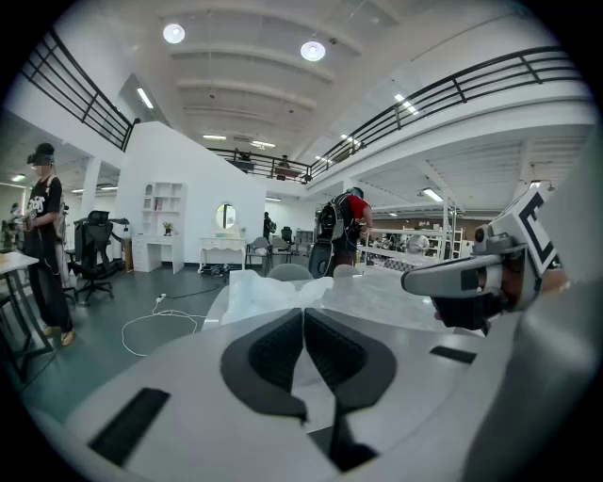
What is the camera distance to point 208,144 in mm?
5757

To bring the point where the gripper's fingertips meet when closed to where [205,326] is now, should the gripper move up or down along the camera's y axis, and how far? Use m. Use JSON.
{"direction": "down", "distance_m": 0.201}

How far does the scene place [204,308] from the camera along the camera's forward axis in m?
1.463

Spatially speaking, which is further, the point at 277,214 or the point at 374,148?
the point at 277,214

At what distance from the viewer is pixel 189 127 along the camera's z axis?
4.774 m

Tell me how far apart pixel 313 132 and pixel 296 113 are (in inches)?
44.75

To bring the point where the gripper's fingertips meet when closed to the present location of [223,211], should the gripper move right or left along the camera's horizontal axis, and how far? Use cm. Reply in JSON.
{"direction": "left", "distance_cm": 186.2}

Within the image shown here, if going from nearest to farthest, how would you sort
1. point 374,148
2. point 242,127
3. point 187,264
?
point 374,148, point 187,264, point 242,127

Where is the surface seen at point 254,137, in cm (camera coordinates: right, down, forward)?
(-253.2, -555.3, 652.3)

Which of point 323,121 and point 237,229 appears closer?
point 237,229

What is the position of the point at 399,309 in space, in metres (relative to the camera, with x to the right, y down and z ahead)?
(0.404, 0.287, 0.491)

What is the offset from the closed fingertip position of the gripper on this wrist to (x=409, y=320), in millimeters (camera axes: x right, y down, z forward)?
(383, 239, 295)

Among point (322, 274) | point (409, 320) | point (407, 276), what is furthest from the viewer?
point (322, 274)

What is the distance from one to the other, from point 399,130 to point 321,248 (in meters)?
2.471

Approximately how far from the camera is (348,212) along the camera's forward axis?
1.422 metres

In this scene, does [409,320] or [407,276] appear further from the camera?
[409,320]

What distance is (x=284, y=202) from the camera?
621.3 cm

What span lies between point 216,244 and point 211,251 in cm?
36.0

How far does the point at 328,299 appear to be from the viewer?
1.951 feet

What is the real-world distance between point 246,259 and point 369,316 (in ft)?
10.286

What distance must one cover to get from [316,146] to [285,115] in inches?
78.53

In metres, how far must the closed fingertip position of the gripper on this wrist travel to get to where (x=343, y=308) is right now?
0.491

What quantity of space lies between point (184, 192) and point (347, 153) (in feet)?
15.292

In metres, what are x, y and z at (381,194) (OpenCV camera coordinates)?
(2.777, -1.615, 4.489)

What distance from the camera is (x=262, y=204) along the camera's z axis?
350.6 centimetres

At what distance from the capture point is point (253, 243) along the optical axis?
3.252 m

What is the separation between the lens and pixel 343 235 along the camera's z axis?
1.421 metres
